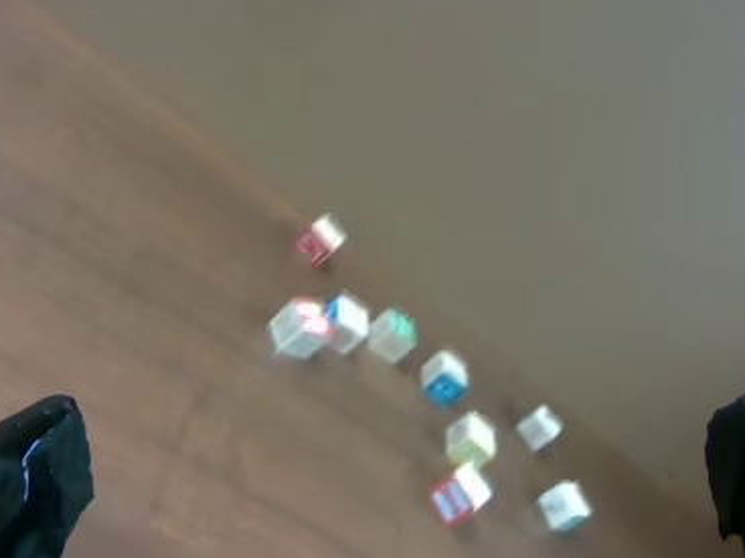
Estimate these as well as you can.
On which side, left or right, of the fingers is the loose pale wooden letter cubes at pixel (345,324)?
left
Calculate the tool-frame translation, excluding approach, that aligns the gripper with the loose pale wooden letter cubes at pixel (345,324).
5.2 centimeters left and 23.7 centimeters down
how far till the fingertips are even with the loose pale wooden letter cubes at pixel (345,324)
around 34.0 centimeters
